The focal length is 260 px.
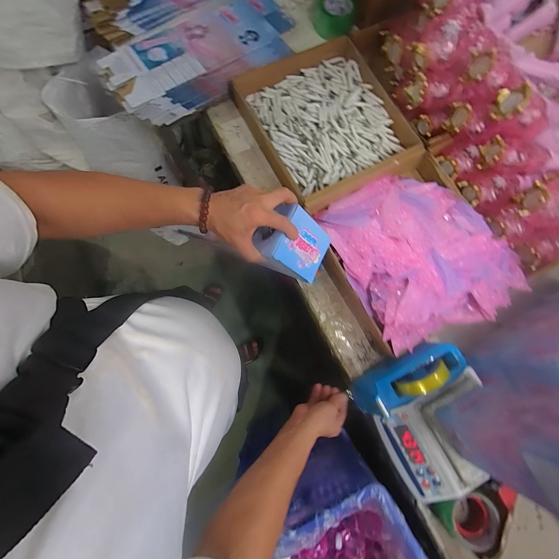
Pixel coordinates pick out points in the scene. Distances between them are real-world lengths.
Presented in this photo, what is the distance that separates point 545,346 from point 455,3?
70.2 cm

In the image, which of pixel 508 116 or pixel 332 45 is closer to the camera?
pixel 508 116

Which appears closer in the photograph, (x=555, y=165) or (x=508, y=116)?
(x=508, y=116)

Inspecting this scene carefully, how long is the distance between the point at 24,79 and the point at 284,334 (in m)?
1.283

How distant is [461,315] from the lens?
21.07 inches

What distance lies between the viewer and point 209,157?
3.060 feet

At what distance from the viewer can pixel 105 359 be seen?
22.3cm

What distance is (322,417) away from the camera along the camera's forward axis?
457 millimetres

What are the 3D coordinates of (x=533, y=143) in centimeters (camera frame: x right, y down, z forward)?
(56.6, -30.4, 58.2)

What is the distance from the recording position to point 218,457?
1.102 metres

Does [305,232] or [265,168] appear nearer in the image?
[305,232]

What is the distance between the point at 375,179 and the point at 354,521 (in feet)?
2.727

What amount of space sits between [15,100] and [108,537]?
3.785 feet

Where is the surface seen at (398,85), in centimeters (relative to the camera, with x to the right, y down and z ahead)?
(31.3, -50.9, 68.5)

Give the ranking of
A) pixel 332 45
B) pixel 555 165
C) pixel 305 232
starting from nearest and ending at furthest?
pixel 305 232 → pixel 555 165 → pixel 332 45

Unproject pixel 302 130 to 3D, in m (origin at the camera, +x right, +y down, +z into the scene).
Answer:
(0.058, -0.385, 0.674)

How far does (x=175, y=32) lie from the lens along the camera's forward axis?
67.2 cm

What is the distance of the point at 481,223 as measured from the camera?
599 millimetres

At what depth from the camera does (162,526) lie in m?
0.192

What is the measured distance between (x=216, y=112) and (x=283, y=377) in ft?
3.614

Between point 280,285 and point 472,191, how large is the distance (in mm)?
879

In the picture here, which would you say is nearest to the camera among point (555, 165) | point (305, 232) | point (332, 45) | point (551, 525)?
point (305, 232)

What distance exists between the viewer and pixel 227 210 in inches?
13.39
